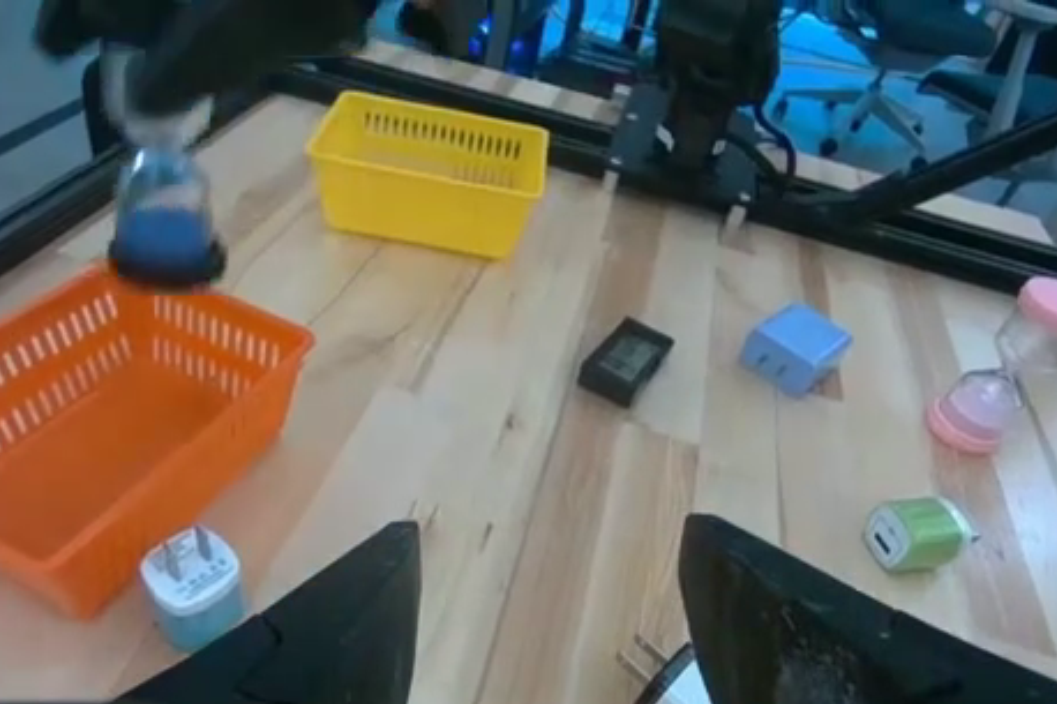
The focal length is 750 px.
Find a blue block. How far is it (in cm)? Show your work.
Position in the image: (797, 345)
Endpoints: (760, 326), (830, 371)
Apparent size = √((830 − 760)² + (371 − 326)²) = 83 px
True size ≈ 4.9 cm
Depth = focal length × true size / apparent size = 750 × 4.9 / 83 = 44.3 cm
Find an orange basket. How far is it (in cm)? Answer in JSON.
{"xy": [58, 442], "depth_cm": 33.8}
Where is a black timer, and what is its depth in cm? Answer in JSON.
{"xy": [621, 361], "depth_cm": 43.2}
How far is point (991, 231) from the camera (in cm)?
64.3
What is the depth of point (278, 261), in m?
0.473
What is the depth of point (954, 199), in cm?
72.1
